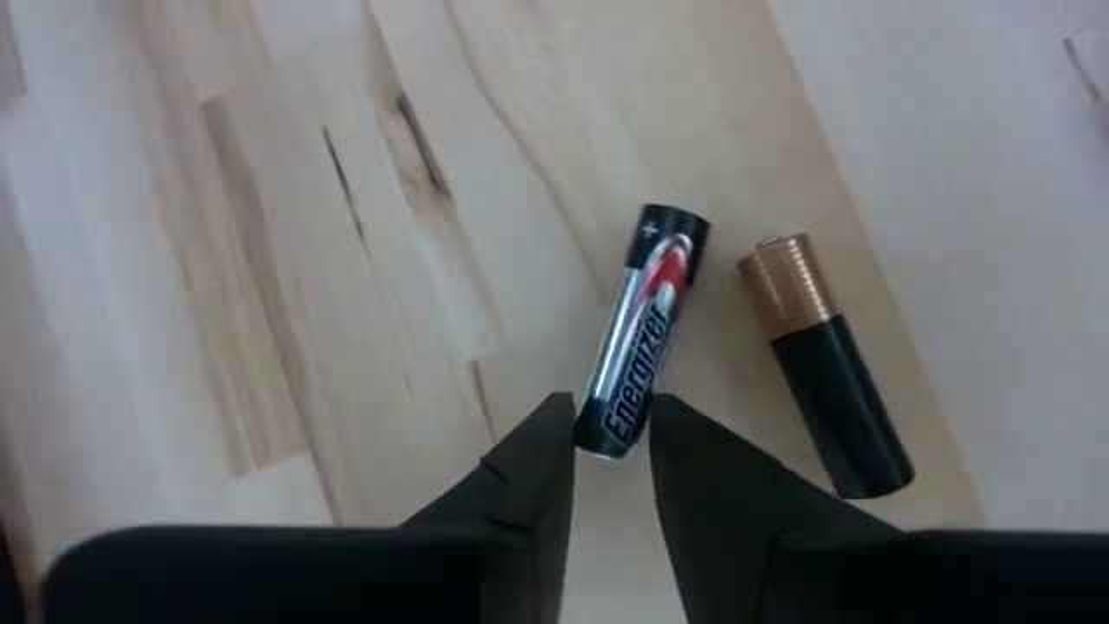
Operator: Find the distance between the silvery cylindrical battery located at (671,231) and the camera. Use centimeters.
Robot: 10.5 cm.
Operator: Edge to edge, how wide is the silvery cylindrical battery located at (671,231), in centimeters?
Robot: 1.1 cm.
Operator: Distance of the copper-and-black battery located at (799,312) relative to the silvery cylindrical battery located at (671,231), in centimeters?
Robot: 2.8 cm.
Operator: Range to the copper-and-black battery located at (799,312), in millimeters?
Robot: 102 mm.
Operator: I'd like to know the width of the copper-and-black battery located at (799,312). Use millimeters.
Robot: 13 mm.
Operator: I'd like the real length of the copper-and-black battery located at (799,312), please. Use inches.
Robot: 2.0 in.
